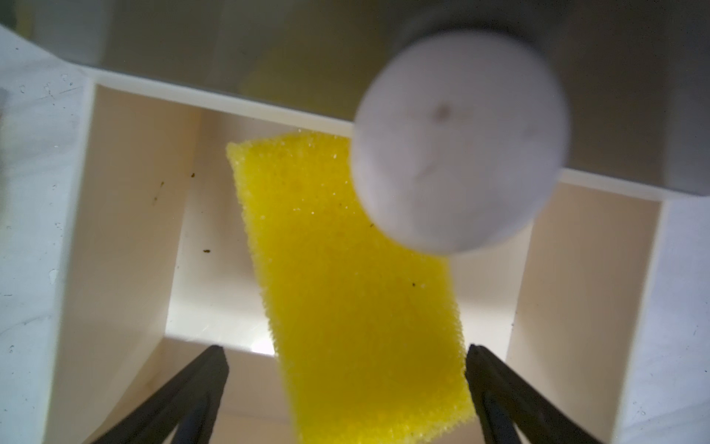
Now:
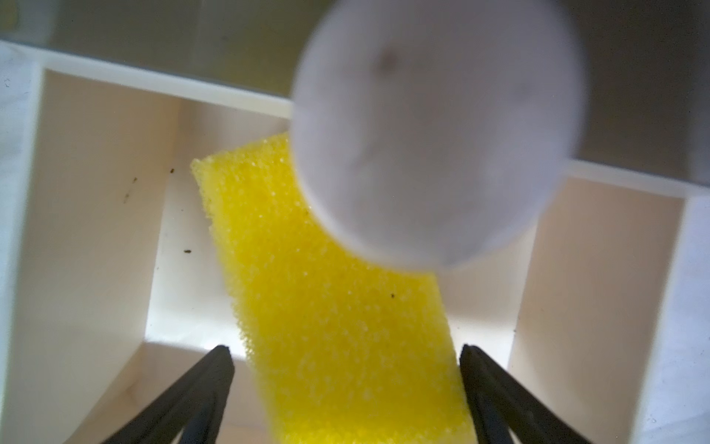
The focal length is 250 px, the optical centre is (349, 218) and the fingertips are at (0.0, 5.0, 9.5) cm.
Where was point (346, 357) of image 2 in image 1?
[371, 343]
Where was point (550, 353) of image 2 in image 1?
[546, 343]
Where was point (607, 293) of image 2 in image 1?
[596, 288]
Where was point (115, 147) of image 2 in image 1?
[147, 153]
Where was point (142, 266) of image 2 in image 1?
[164, 265]
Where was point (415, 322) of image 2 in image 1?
[432, 308]
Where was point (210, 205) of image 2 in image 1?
[245, 191]
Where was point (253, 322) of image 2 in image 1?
[282, 311]
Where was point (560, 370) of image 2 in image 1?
[555, 359]
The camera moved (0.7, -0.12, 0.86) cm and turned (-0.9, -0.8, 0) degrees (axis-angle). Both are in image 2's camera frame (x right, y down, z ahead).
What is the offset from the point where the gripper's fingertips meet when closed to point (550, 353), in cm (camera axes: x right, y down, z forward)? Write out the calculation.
Match in image 1: (546, 343)
Lens distortion: small, but non-square pixels can throw off triangulation
Depth by eye ≈ 10.9 cm
Right of the camera ≈ 8.8 cm
Down from the camera ≈ 5.5 cm
Offset = (right, down, depth) - fingertips = (8.8, 5.5, 10.9) - (0.0, 5.0, 9.5) = (8.8, 0.5, 1.4) cm
Between the fingers? no
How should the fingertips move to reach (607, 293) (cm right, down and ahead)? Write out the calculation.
Match in image 1: (596, 288)
Lens distortion: small
Corrected for the turn = (596, 288) rotated by (0.9, 0.8, 0) degrees = (602, 285)
Shift in y = 285 - 293 = -8 px, too small to triangulate
Depth by eye ≈ 9.0 cm
Right of the camera = (x - centre x) × depth / focal length = (607 - 349) × 9.0 / 250 = 9.3 cm
Down from the camera = (y - centre y) × depth / focal length = (293 - 218) × 9.0 / 250 = 2.7 cm
Offset = (right, down, depth) - fingertips = (9.3, 2.7, 9.0) - (0.0, 5.0, 9.5) = (9.3, -2.3, -0.5) cm
Between the fingers? no
